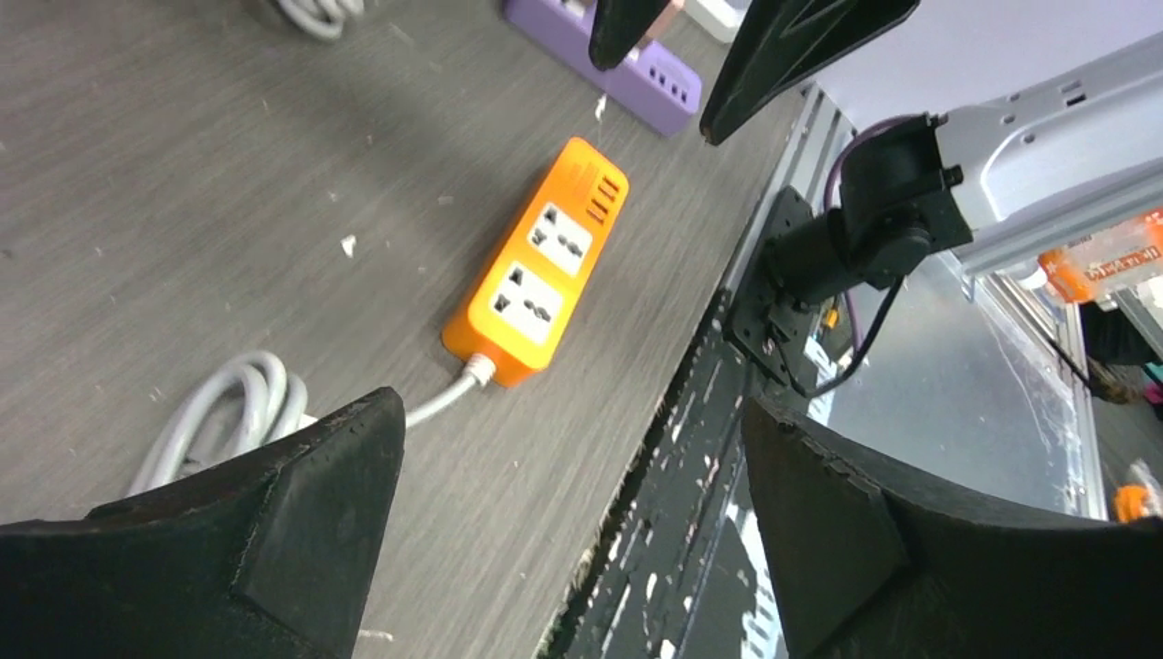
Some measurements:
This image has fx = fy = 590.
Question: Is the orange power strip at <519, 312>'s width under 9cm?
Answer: Yep

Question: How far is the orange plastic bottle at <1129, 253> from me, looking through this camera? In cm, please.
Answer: 76.6cm

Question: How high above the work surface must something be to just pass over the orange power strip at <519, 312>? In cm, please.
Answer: 3.1cm

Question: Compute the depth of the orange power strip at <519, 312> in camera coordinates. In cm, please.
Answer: 29.6cm

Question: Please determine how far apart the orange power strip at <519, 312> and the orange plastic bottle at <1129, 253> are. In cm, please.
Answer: 88.9cm

